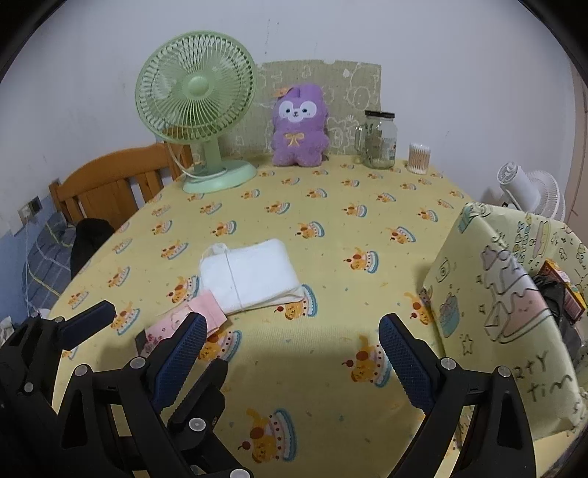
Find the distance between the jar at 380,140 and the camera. 44.0 cm
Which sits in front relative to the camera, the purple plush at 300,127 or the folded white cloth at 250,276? the folded white cloth
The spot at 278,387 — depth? 13.5 cm
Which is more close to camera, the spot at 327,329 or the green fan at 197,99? the spot at 327,329
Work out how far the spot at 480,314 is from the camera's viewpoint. 9.4 cm
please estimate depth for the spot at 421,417 10.3 cm
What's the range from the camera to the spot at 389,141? 43.9 cm
